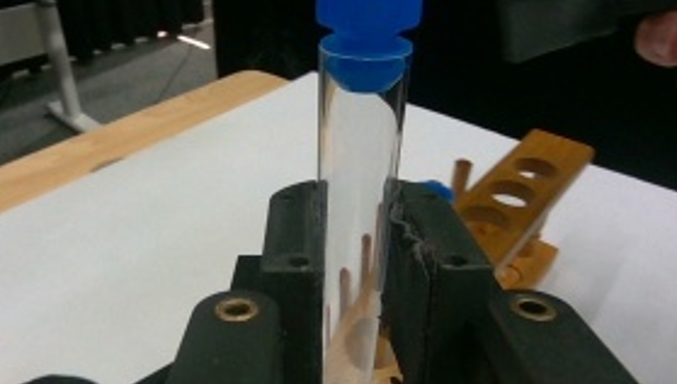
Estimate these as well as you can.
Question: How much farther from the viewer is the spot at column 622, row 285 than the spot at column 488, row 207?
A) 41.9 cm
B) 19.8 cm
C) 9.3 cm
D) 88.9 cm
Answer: C

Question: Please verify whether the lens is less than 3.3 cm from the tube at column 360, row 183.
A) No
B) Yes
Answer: A

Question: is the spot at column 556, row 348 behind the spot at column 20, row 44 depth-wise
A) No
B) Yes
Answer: A

